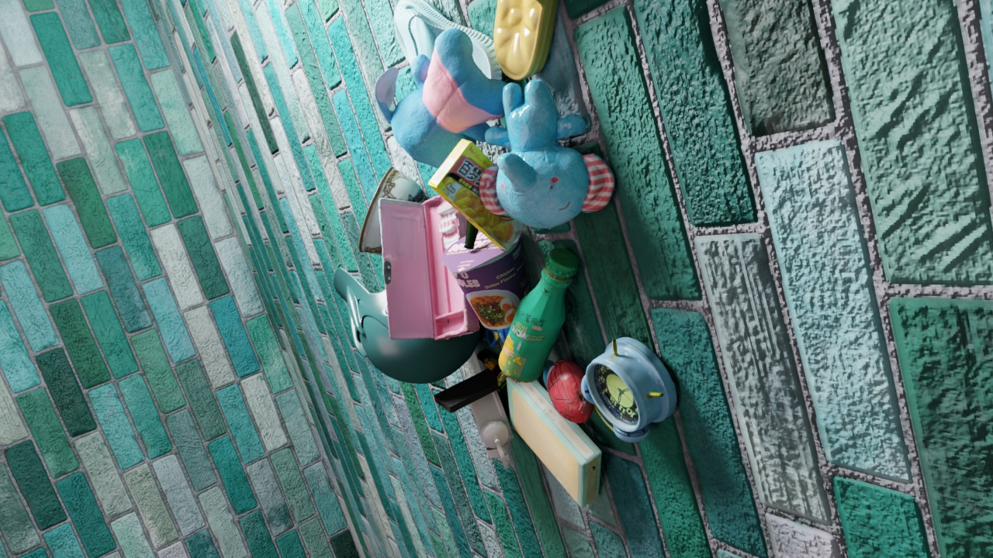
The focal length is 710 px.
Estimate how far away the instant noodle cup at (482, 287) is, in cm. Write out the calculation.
Opposite edges: (486, 236), (486, 328)
Physical size across the view ~ 13.6 cm
Size in the image = 328 - 236 = 92 px
Distance from the camera = focal length * physical size / size in the image = 710 * 13.6 / 92 = 105.0 cm
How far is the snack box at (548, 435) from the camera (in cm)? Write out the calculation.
Opposite edges: (506, 380), (598, 489)
Physical size across the view ~ 22.5 cm
Size in the image = sqrt((598 - 506)**2 + (489 - 380)**2) = 143 px
Distance from the camera = focal length * physical size / size in the image = 710 * 22.5 / 143 = 111.7 cm
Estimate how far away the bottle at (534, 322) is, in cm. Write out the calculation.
Opposite edges: (568, 248), (513, 380)
Physical size across the view ~ 20.0 cm
Size in the image = sqrt((568 - 513)**2 + (380 - 248)**2) = 143 px
Distance from the camera = focal length * physical size / size in the image = 710 * 20.0 / 143 = 99.3 cm
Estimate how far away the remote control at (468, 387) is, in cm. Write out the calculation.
Opposite edges: (439, 405), (502, 373)
Physical size across the view ~ 12.1 cm
Size in the image = sqrt((502 - 439)**2 + (405 - 373)**2) = 71 px
Distance from the camera = focal length * physical size / size in the image = 710 * 12.1 / 71 = 121.0 cm
